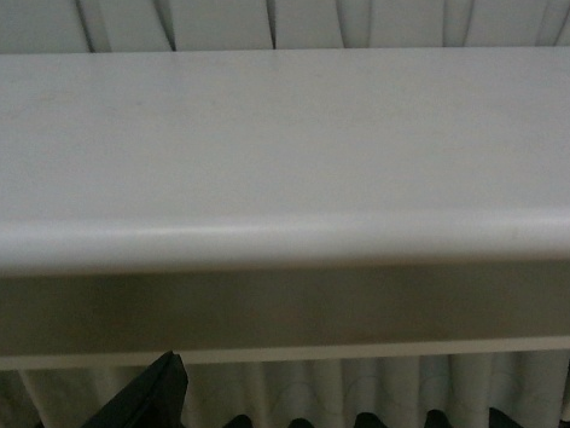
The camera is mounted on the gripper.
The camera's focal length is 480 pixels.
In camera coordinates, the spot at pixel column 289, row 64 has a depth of 52.5 cm.
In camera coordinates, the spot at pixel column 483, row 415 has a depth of 81.1 cm.
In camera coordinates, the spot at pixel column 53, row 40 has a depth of 58.1 cm.
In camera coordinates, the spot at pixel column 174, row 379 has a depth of 9.3 cm.
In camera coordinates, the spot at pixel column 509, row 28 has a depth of 56.3 cm.
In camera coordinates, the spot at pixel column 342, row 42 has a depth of 57.6 cm.
